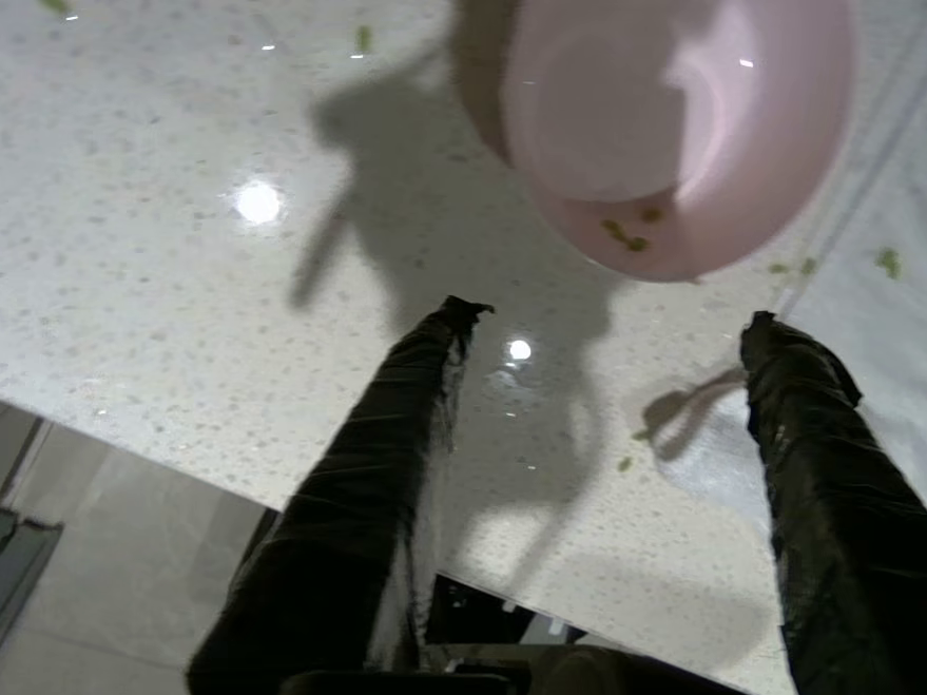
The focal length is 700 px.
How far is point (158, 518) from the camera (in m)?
1.17
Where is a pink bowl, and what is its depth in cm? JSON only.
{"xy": [679, 96], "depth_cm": 25.0}
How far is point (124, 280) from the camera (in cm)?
22.7
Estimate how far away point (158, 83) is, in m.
0.21
